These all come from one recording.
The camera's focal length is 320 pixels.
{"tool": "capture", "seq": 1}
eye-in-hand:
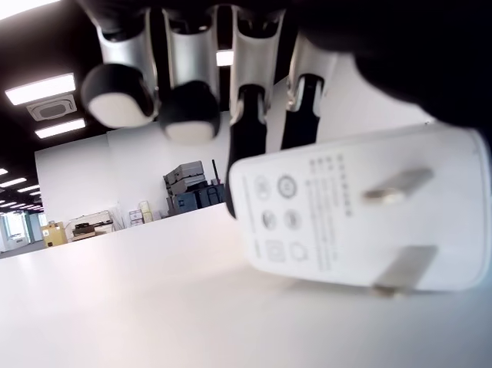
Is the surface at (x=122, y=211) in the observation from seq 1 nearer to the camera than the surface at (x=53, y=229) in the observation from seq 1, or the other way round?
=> the surface at (x=53, y=229) in the observation from seq 1
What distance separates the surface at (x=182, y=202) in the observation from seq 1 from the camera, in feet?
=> approximately 15.5 feet
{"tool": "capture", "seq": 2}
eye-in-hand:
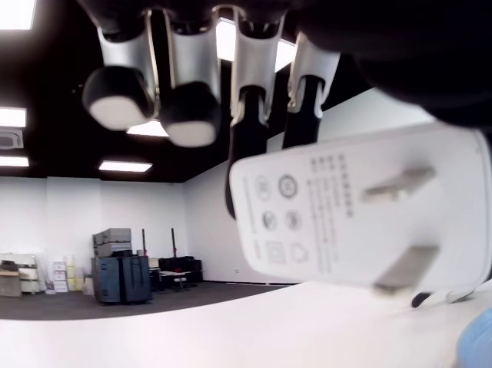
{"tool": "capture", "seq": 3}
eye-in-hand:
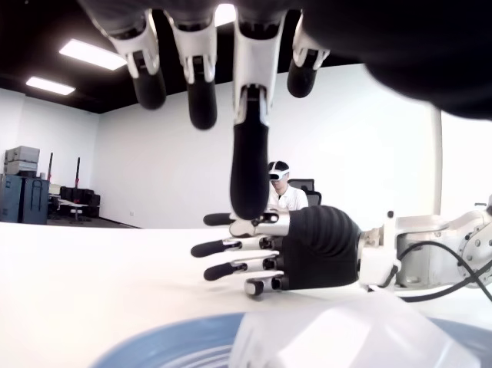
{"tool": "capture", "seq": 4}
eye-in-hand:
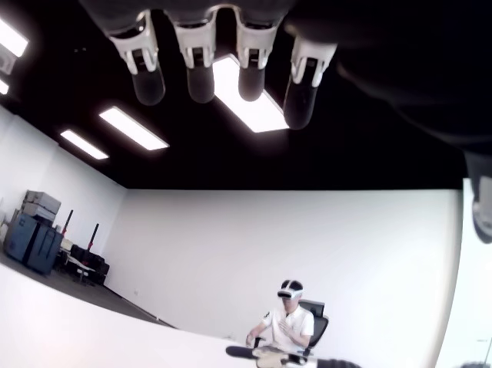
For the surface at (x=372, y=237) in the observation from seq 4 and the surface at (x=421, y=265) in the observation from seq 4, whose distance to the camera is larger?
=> the surface at (x=372, y=237) in the observation from seq 4
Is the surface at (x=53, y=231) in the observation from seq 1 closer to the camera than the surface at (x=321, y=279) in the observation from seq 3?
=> no
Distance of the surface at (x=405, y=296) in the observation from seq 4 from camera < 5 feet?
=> no
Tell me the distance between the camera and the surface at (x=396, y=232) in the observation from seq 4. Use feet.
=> approximately 12.6 feet
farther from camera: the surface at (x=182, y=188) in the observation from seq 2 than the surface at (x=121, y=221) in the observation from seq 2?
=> yes
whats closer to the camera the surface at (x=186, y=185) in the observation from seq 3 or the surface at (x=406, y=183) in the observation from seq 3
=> the surface at (x=406, y=183) in the observation from seq 3
